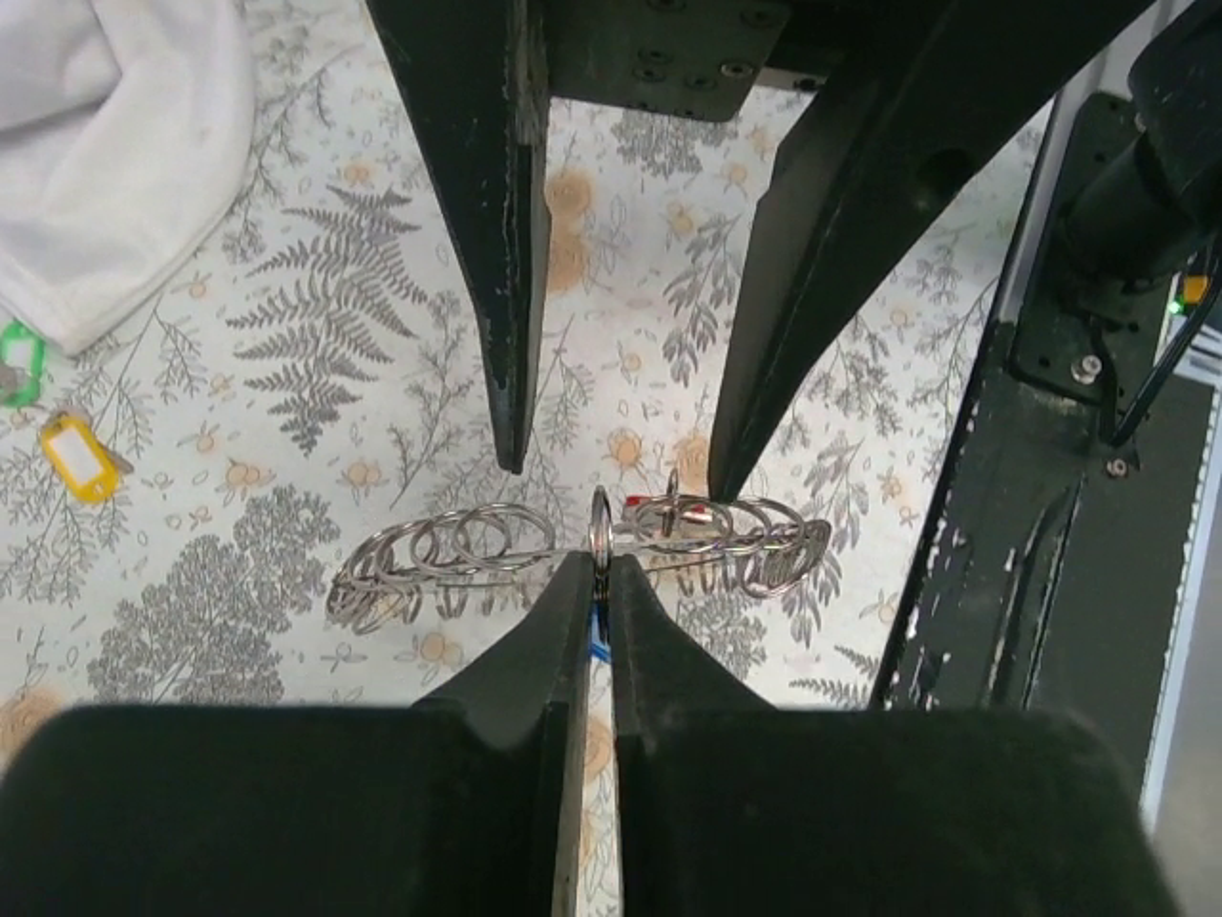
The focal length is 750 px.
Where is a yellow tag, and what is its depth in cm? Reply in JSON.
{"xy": [73, 449], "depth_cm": 36.5}
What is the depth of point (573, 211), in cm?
41.6
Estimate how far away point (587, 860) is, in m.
0.322
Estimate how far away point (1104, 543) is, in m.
0.367
